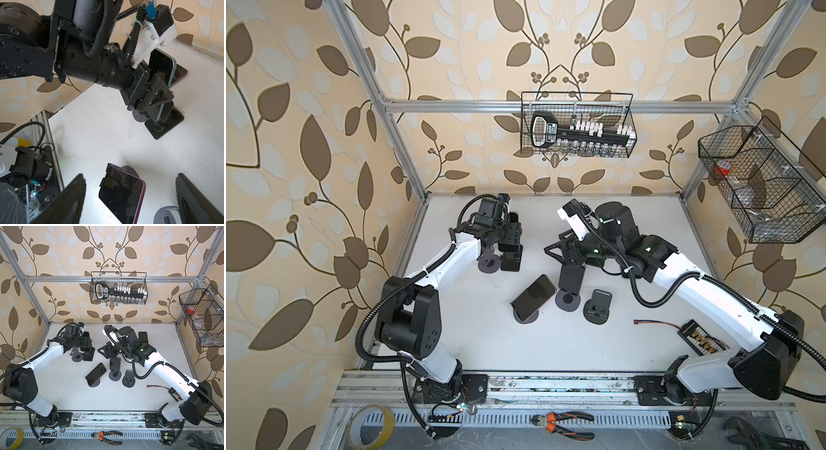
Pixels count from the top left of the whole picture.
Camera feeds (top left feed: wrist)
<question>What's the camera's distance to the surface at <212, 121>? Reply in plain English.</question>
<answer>About 33.6 centimeters from the camera.</answer>
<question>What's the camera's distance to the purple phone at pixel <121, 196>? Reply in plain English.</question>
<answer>About 25.0 centimeters from the camera.</answer>
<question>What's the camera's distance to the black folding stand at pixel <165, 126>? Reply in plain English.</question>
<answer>About 38.2 centimeters from the camera.</answer>
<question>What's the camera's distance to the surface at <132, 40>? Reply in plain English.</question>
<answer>About 17.4 centimeters from the camera.</answer>
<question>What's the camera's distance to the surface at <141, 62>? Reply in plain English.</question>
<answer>About 21.4 centimeters from the camera.</answer>
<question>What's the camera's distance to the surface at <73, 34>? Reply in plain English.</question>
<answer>About 15.8 centimeters from the camera.</answer>
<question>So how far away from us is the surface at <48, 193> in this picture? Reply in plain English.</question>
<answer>Close to 43.6 centimeters.</answer>
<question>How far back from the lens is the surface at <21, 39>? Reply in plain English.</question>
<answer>14.8 centimeters, roughly.</answer>
